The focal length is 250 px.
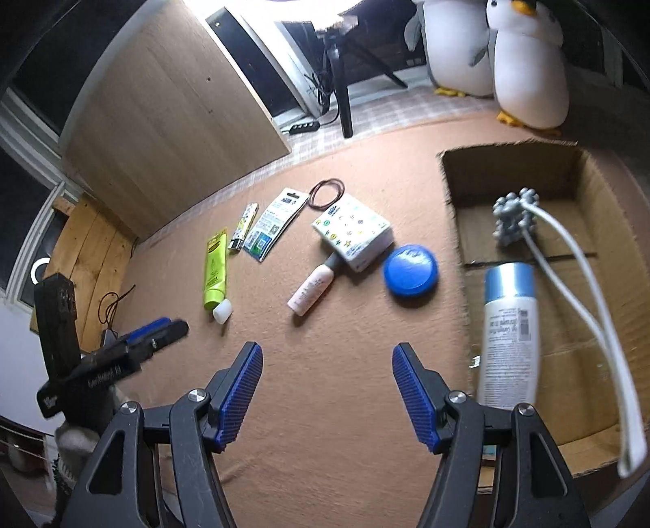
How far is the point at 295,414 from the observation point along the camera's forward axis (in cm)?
21.6

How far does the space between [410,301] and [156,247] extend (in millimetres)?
610

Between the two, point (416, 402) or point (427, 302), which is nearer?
point (416, 402)

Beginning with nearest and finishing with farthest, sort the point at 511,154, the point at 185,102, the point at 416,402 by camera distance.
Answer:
the point at 416,402 < the point at 511,154 < the point at 185,102

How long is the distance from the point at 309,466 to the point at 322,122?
52.9cm

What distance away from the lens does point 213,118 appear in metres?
0.346

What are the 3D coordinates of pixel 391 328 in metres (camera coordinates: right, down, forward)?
(0.057, 0.040, 0.212)

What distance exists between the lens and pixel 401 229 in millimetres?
247

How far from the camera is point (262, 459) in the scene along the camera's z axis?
0.208m

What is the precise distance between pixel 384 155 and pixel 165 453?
548 mm

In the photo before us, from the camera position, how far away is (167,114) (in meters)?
0.324

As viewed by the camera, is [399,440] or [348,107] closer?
[399,440]

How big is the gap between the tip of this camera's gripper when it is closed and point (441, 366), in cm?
10.9

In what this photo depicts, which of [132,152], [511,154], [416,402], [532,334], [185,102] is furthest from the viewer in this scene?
[132,152]

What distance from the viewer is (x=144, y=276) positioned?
0.508 meters

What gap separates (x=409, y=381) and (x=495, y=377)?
9.1cm

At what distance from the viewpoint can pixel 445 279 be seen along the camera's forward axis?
20.6 cm

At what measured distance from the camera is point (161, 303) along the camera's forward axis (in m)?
0.411

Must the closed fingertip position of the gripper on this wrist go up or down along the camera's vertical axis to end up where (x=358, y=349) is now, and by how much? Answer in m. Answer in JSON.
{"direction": "down", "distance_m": 0.023}

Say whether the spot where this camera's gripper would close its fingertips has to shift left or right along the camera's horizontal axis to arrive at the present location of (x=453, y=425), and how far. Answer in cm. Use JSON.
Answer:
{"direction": "right", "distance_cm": 3.9}

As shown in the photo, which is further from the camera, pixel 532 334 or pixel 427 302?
pixel 427 302

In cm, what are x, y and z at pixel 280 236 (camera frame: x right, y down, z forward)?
(-5.9, -6.1, 32.2)

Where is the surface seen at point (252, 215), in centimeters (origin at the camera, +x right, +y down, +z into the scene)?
(-11.3, -10.2, 36.2)

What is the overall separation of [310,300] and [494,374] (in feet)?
0.584

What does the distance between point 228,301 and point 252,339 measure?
65 millimetres

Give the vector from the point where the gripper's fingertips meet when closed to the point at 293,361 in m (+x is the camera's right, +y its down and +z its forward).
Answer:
(-0.034, 0.042, 0.112)

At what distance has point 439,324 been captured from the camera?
194mm
